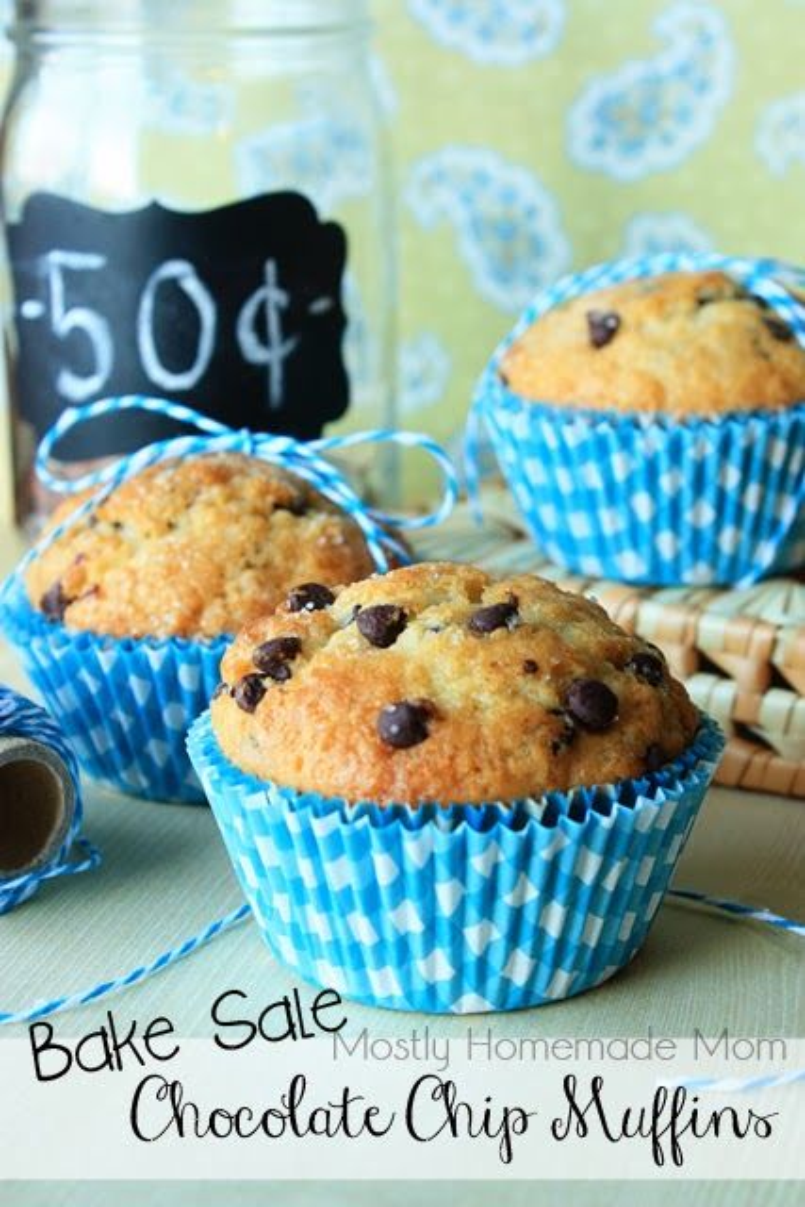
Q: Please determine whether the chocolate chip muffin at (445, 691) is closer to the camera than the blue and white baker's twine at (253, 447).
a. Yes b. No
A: a. Yes
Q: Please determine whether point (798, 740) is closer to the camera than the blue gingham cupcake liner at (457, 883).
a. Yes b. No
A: b. No
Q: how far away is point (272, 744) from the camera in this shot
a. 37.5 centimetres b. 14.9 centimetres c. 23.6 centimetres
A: a. 37.5 centimetres
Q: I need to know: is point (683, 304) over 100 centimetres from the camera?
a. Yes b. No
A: b. No
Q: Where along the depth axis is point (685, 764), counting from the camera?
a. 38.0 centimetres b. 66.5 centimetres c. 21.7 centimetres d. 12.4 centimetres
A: a. 38.0 centimetres
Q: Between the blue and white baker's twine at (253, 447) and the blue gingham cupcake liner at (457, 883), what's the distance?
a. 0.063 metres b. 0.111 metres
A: b. 0.111 metres
